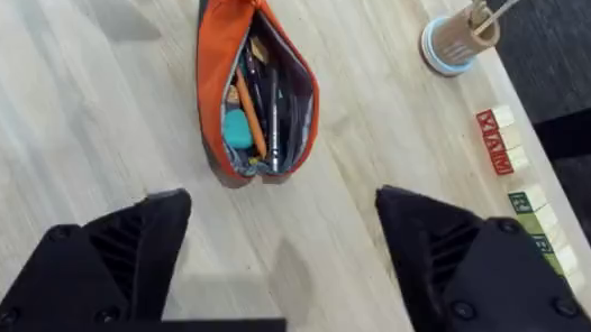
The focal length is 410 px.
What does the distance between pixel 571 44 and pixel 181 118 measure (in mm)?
2119

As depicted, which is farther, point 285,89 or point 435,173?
point 435,173

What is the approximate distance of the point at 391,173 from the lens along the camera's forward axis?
20.61 inches

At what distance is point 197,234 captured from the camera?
43.4 cm

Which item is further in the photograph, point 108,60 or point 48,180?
point 108,60

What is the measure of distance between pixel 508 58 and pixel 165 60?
1.75m

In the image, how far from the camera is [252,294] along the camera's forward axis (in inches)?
17.45

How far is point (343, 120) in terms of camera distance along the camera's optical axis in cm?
51.3

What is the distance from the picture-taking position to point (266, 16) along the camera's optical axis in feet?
1.29

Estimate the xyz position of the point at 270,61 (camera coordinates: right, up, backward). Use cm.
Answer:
(-2.8, 11.5, -45.0)

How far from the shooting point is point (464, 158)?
0.56 metres

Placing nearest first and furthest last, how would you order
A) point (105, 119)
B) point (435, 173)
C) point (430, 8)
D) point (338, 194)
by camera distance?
point (105, 119) → point (338, 194) → point (435, 173) → point (430, 8)

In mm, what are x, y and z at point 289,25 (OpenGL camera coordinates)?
(-8, 174, -509)

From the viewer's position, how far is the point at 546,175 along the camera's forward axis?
60.5cm

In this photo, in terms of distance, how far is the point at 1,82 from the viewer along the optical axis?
0.40 m

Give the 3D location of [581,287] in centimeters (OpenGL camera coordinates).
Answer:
(37.8, -16.2, -55.8)

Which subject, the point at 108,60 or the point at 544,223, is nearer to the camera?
the point at 108,60

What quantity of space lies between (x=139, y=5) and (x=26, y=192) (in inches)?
9.14

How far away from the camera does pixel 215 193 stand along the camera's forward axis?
447mm

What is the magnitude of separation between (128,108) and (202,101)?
0.09m

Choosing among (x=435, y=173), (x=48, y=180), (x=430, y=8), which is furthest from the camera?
(x=430, y=8)

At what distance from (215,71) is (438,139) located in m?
0.32

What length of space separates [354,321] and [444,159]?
0.24 m
